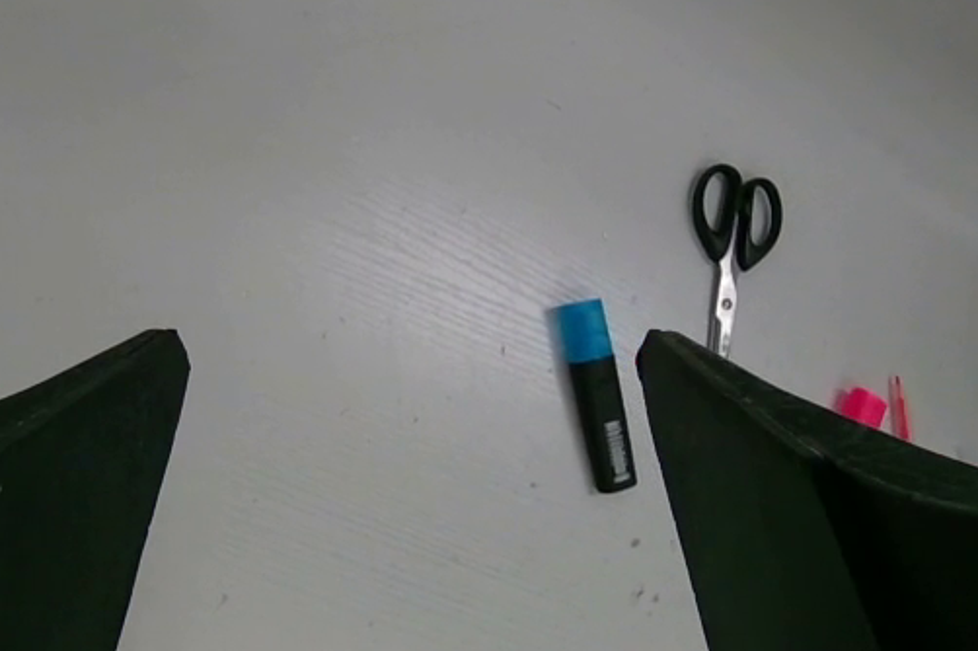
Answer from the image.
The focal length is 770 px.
> Is the scissors positioned to the left or right of the gripper in this frame?
right
> Compute the depth of the scissors in camera coordinates. Round it.
47 cm
